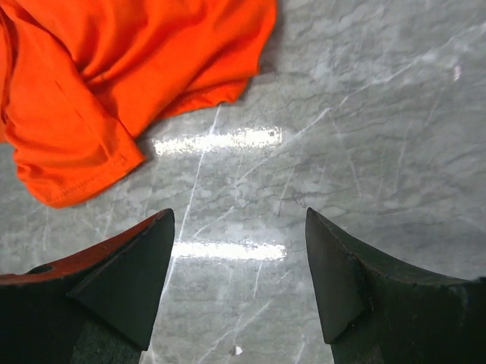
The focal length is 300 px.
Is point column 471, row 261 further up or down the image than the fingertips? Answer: Down
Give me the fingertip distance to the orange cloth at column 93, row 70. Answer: Roughly 20.9cm
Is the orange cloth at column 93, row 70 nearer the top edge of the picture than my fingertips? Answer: Yes
